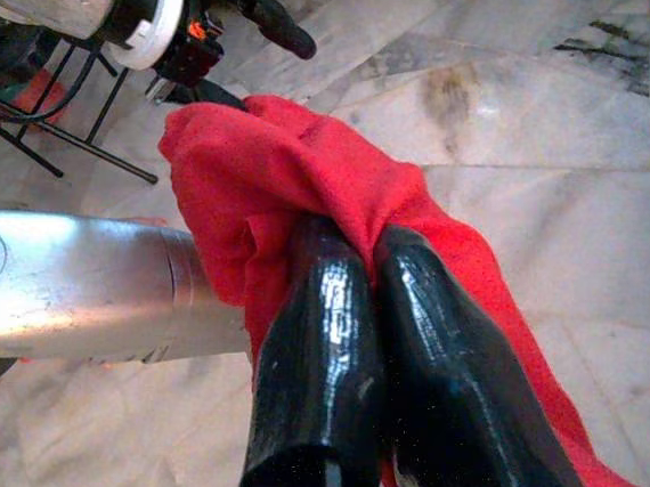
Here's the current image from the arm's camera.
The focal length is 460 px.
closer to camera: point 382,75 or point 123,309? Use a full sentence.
When point 382,75 and point 123,309 are compared by distance to the camera, the closer is point 123,309.

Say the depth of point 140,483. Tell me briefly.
Along the camera's viewing axis, point 140,483 is 0.893 meters out.

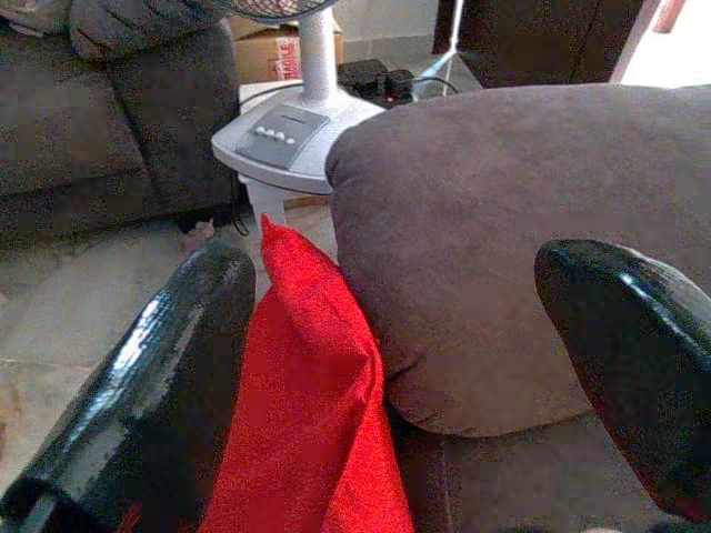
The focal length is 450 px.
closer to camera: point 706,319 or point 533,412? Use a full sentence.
When point 706,319 and point 533,412 are compared by distance to the camera, the closer is point 706,319.

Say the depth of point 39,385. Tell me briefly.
Along the camera's viewing axis, point 39,385 is 0.830 meters out.

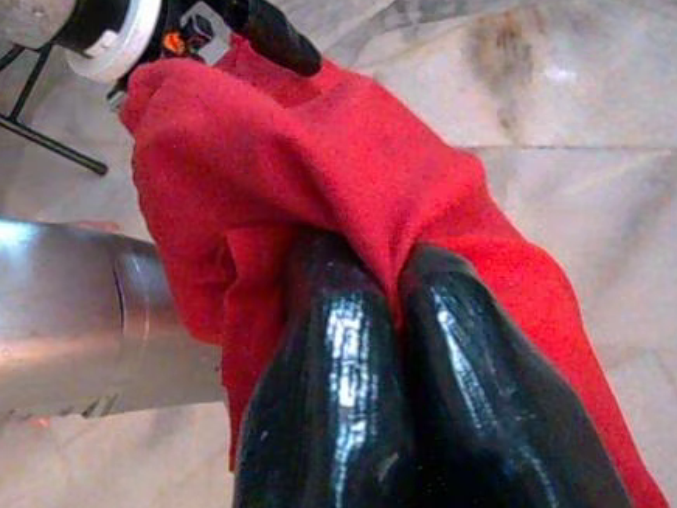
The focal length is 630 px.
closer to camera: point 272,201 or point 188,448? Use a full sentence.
When point 272,201 and point 188,448 are compared by distance to the camera, the closer is point 272,201.

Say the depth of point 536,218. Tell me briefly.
Along the camera's viewing axis, point 536,218 is 0.856 meters out.

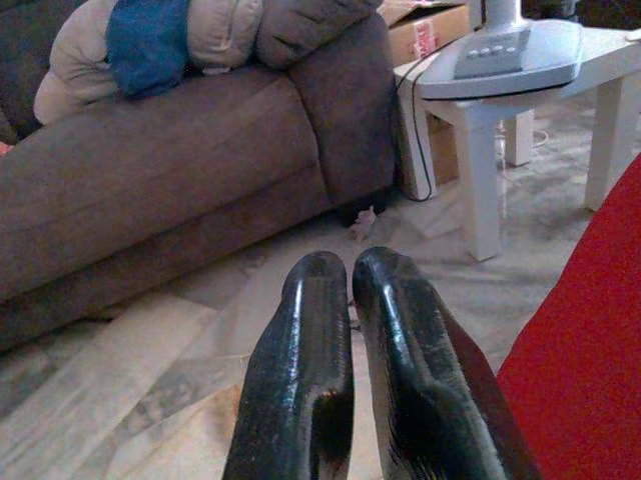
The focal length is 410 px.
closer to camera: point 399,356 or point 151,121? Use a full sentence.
When point 399,356 and point 151,121 are compared by distance to the camera, the closer is point 399,356.

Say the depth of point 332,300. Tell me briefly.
Along the camera's viewing axis, point 332,300 is 0.075 meters out.

